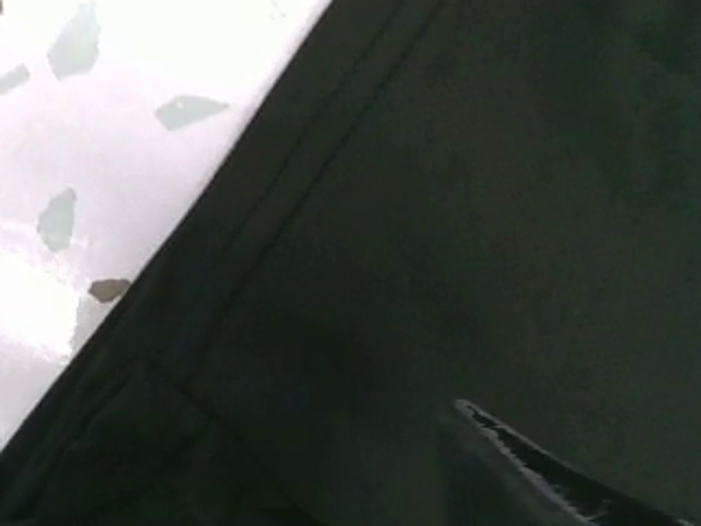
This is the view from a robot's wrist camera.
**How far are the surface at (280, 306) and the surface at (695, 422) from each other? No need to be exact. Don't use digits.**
ninety-five millimetres

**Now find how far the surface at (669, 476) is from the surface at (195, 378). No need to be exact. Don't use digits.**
one hundred seven millimetres

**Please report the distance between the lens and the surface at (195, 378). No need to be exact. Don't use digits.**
one hundred eighty-four millimetres

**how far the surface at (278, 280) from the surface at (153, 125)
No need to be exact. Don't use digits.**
forty-two millimetres

